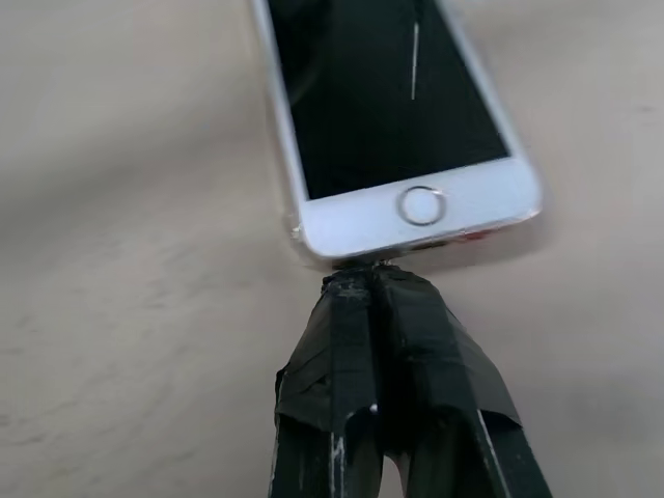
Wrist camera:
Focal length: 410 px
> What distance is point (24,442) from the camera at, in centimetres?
Depth: 9.5 centimetres.
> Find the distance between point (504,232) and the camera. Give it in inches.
It's about 4.1 inches away.
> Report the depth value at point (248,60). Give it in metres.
Maybe 0.125 metres.
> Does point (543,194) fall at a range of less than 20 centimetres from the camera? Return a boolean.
True
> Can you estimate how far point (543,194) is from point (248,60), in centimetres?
Around 9.4 centimetres.
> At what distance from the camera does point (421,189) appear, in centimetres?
Looks like 10.3 centimetres.
